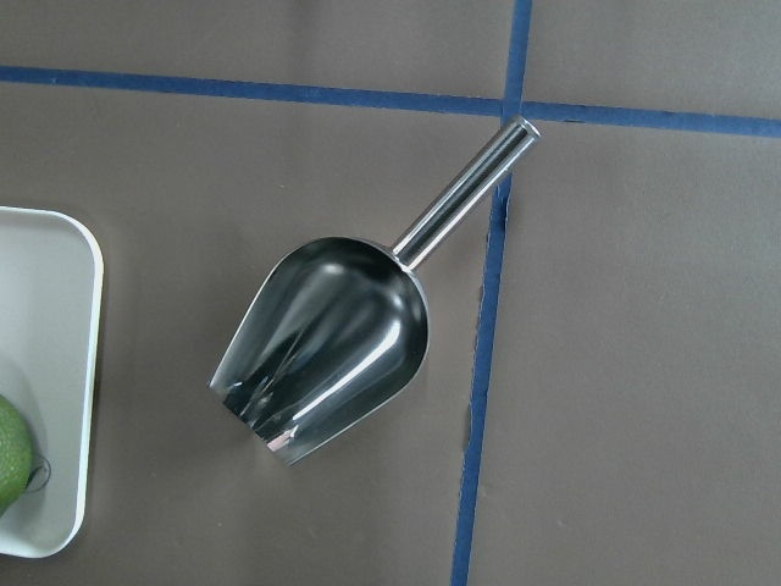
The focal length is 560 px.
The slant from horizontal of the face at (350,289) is 9 deg.
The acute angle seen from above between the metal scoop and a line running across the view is 46 deg.
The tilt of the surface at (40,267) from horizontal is 1 deg.
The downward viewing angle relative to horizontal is 83 deg.
